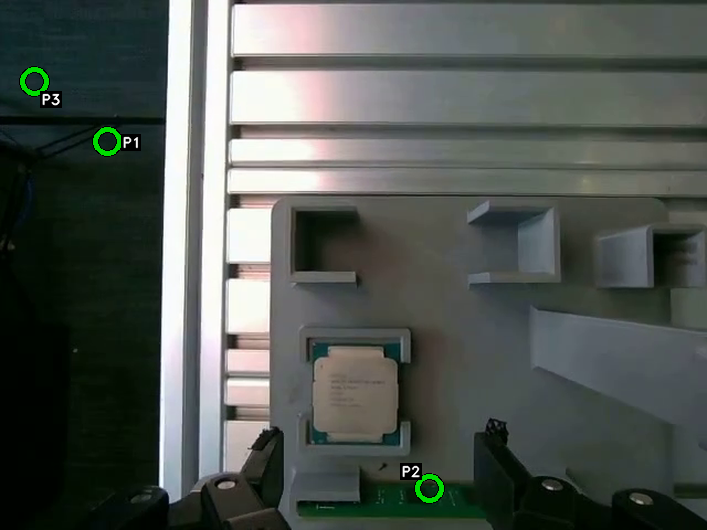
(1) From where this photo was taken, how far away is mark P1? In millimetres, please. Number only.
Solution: 1118
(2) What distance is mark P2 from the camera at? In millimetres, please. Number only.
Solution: 231
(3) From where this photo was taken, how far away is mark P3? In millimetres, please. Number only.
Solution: 1140
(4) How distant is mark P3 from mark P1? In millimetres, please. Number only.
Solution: 266
